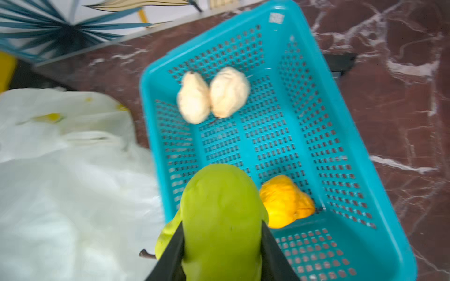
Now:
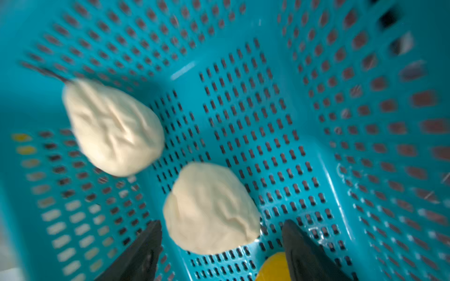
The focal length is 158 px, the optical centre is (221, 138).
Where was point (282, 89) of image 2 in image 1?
[279, 99]
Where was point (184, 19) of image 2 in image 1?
[237, 64]
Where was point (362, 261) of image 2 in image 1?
[319, 189]
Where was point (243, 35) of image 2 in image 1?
[261, 73]
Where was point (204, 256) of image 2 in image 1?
hidden
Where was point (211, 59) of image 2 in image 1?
hidden
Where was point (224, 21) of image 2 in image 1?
[253, 66]
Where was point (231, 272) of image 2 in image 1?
hidden
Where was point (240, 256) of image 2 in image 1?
hidden
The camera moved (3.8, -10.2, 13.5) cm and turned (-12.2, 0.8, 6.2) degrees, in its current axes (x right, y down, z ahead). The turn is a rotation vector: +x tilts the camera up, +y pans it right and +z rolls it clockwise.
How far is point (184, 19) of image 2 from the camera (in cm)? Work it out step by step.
Same point in image 1: (237, 64)
Lens distortion: small, but non-square pixels can throw off triangulation
Estimated depth ~ 12.6 cm
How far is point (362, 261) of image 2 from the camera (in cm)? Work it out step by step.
Same point in image 1: (319, 189)
Lens distortion: small, but non-square pixels can throw off triangulation
Estimated depth ~ 14.5 cm
